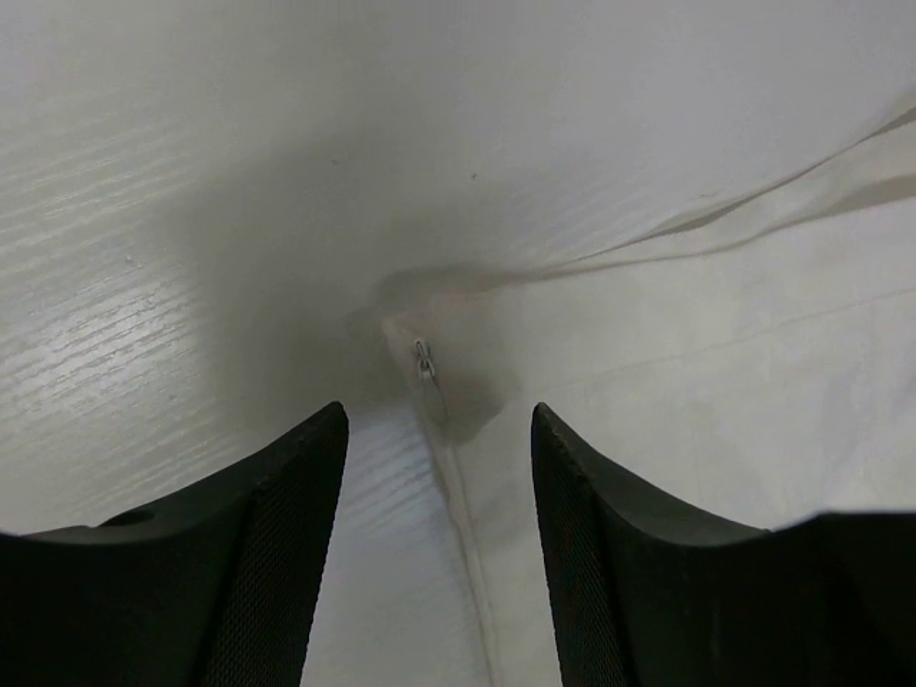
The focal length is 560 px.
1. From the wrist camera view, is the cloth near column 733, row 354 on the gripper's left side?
No.
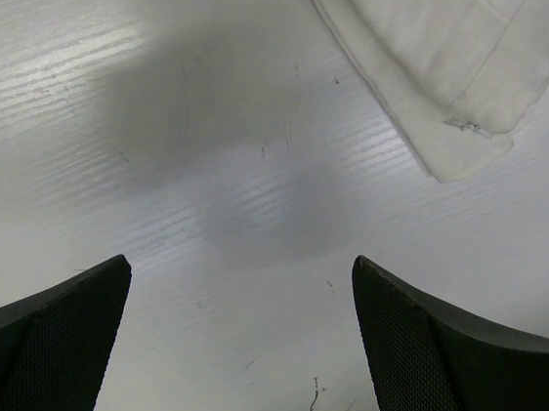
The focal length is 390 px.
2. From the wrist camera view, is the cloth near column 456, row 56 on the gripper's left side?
No.
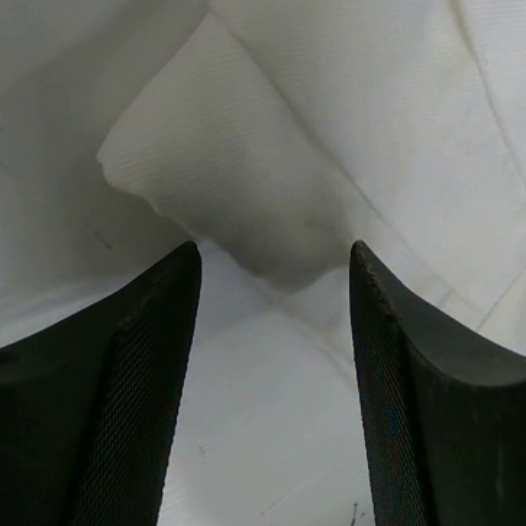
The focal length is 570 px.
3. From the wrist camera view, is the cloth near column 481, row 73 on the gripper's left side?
No.
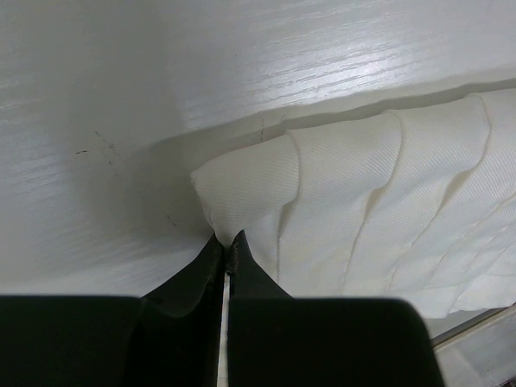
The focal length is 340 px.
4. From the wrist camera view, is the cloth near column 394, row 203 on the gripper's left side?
No.
